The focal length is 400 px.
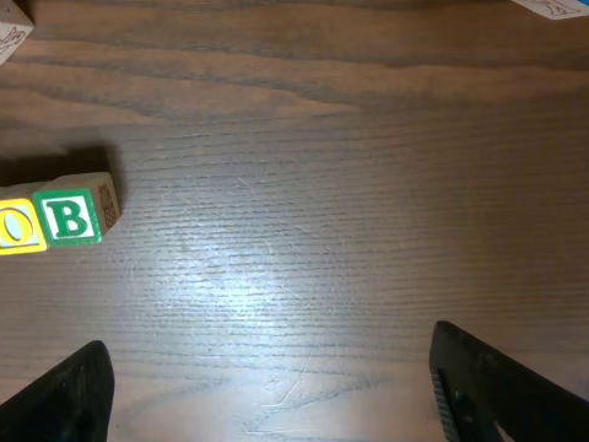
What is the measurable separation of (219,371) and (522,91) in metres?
0.246

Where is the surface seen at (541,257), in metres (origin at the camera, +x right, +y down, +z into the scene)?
(0.147, 0.022, 0.251)

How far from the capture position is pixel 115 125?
8.05 inches

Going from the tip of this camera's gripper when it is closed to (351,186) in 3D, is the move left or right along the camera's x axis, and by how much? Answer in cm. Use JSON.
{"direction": "right", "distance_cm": 4.0}

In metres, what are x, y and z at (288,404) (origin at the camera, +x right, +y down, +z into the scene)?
(-0.005, 0.131, 0.285)

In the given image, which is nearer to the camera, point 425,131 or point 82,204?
point 82,204

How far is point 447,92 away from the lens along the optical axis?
211 millimetres

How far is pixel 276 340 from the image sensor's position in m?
0.263

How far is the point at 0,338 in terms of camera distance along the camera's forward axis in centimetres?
25.0

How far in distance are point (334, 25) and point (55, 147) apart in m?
0.160

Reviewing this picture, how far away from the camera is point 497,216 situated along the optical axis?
0.785 feet

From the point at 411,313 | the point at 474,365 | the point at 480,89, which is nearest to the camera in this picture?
the point at 474,365

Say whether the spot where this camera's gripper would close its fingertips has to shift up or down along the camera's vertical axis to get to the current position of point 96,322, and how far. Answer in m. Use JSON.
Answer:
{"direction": "down", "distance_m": 0.032}

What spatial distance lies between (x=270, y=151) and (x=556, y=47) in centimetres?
15.0

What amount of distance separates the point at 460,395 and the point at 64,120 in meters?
0.215

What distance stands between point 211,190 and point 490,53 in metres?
0.159

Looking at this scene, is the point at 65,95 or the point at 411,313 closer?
the point at 65,95

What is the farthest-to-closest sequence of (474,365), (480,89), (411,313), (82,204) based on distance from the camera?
(411,313) → (480,89) → (82,204) → (474,365)

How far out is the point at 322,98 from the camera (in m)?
0.207

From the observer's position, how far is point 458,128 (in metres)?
0.219

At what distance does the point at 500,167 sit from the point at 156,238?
0.650 ft

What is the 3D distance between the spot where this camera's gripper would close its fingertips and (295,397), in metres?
0.209

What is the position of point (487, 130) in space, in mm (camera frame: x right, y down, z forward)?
(102, -48, 220)

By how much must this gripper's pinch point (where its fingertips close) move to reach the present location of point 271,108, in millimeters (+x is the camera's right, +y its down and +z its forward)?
(-3, -93, 113)

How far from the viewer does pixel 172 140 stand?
8.26 inches

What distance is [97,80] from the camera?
0.195 metres

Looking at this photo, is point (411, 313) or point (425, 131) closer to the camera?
point (425, 131)
